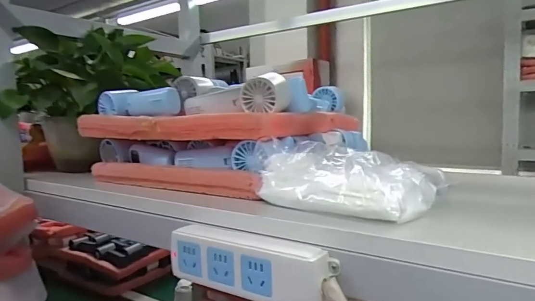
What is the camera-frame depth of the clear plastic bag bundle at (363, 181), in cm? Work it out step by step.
Edge pixels: (262, 170), (435, 197)
Actual span across the view ≈ 19.5 cm
Span in pixels = √((435 - 262)² + (197 - 170)²) = 175 px
Focal length ≈ 380 px
Distance from the camera = focal length · actual span / span in pixels = 380 · 19.5 / 175 = 42.3 cm
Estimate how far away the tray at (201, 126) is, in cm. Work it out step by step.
Edge pixels: (78, 128), (359, 124)
Actual span across the view ≈ 50.2 cm
Span in pixels = √((359 - 78)² + (128 - 124)²) = 281 px
Distance from the camera = focal length · actual span / span in pixels = 380 · 50.2 / 281 = 67.9 cm
